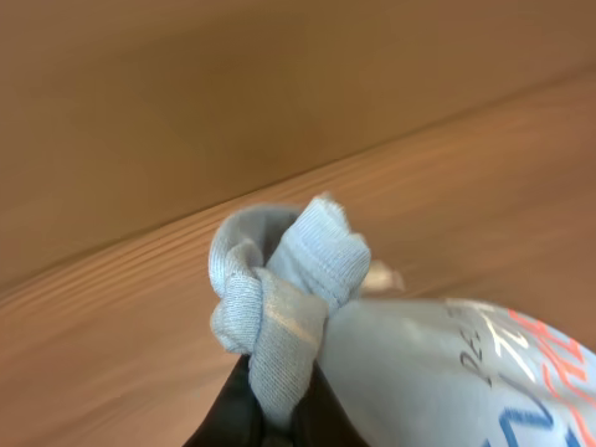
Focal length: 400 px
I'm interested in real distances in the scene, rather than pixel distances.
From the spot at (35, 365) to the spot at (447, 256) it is 422 millimeters.
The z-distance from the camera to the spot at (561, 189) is 422 millimeters.
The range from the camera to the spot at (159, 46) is 238 millimeters.
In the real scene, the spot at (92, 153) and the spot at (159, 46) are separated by 107 millimeters, point to point.
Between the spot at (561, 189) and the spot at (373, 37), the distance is 262 millimeters.
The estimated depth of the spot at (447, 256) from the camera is 402 millimeters.
